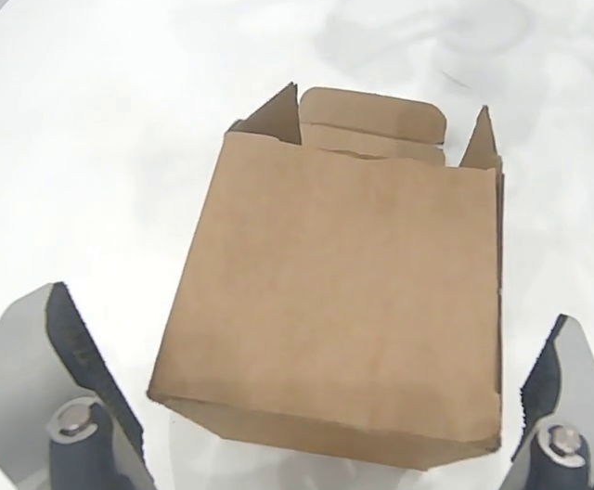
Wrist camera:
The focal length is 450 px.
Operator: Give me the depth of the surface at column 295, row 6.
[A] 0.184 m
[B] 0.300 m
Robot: B
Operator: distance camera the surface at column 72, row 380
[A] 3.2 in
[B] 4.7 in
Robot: A
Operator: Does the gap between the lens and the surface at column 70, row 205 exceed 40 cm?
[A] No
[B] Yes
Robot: A
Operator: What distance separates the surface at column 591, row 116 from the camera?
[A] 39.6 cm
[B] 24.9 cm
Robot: B
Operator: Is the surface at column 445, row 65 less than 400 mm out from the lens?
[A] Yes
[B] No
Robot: A
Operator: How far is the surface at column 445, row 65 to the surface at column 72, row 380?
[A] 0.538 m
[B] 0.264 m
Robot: B
